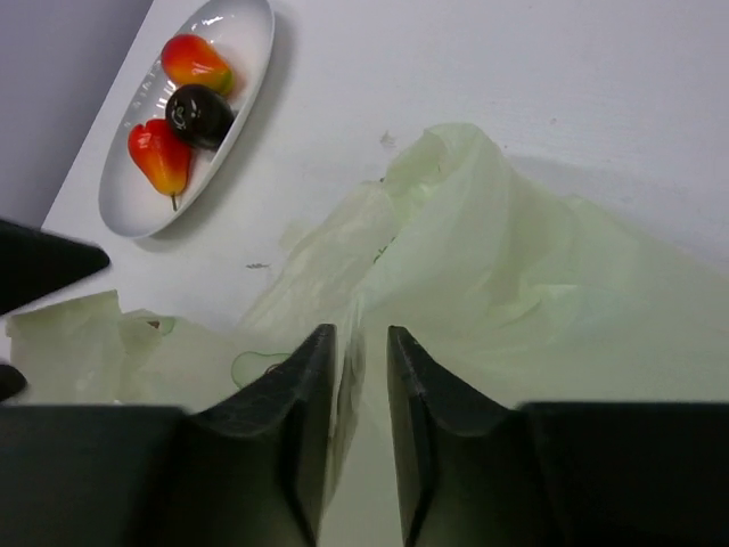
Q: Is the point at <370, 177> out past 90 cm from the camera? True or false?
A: False
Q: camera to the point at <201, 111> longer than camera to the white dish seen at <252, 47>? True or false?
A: False
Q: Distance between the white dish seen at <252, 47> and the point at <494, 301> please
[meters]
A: They're about 0.40 m apart.
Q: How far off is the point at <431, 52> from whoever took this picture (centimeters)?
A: That's 40 cm.
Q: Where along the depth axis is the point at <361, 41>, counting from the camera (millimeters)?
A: It's 447 mm away.
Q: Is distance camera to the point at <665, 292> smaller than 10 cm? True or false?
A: False
